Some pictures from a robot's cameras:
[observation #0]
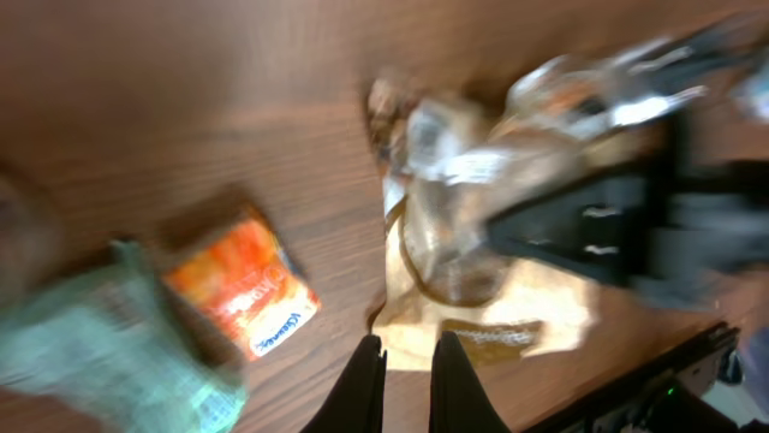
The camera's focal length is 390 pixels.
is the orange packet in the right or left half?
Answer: left
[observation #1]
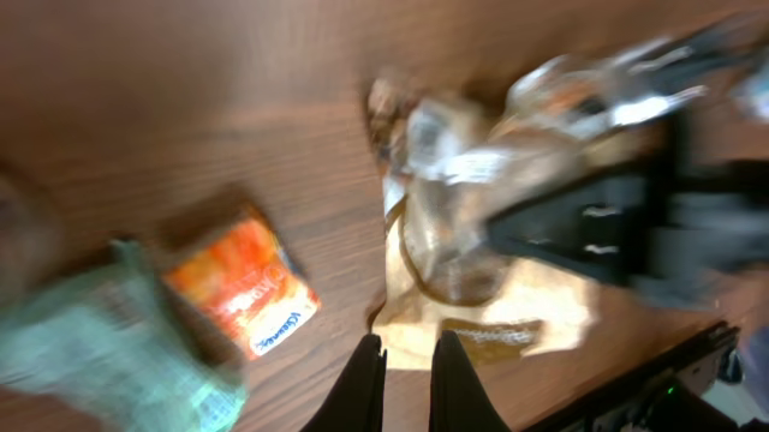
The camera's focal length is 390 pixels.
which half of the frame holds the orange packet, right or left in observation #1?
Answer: left
